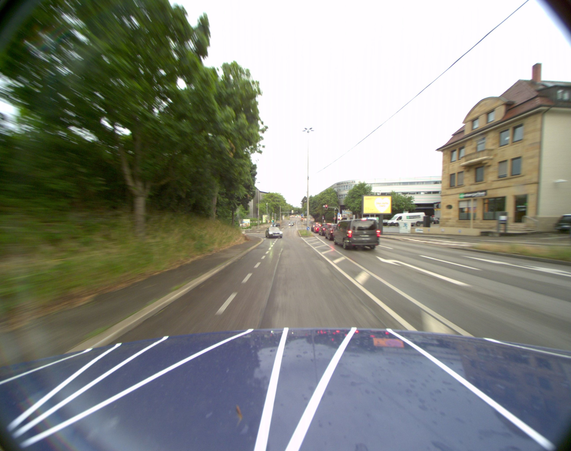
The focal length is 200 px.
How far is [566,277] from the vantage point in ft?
20.2

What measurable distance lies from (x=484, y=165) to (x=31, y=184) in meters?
34.5

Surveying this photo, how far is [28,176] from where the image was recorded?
5.77 m

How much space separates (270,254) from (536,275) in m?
10.7

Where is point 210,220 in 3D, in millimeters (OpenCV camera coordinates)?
(-6905, -662, 18235)

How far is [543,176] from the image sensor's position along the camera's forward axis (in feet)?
59.2

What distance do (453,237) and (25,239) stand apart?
2895 centimetres

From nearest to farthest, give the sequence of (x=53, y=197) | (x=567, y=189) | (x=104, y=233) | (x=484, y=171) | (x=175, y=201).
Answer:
(x=53, y=197) → (x=104, y=233) → (x=175, y=201) → (x=567, y=189) → (x=484, y=171)

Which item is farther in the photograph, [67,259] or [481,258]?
[481,258]

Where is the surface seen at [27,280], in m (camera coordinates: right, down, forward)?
(-5.19, 1.06, 4.02)

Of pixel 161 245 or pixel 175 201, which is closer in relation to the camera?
pixel 161 245

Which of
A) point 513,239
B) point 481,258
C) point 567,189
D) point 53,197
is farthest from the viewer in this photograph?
point 567,189

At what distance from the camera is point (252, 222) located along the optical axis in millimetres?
73515

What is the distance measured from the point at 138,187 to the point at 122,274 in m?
4.06

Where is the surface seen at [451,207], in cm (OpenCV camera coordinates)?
(2276, -285, 2777)

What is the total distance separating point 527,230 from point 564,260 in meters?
16.5

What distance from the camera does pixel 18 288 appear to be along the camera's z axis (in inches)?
149

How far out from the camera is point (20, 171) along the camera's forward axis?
5.55 m

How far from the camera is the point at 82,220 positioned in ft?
23.8

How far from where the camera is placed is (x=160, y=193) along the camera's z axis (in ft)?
44.1

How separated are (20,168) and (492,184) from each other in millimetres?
33725

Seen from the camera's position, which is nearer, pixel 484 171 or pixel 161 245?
pixel 161 245

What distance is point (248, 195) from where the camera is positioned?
22.6 m
